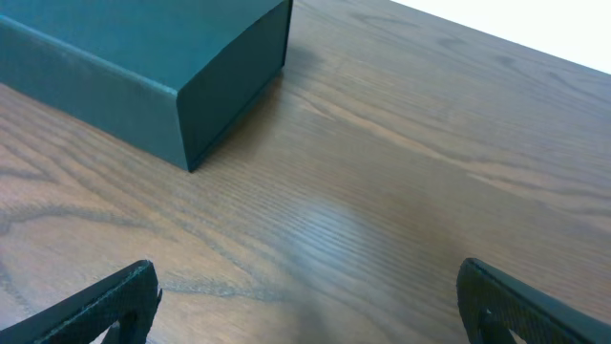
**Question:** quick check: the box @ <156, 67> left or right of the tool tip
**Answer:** Left

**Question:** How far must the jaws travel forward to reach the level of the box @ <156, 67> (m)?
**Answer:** 0.136 m

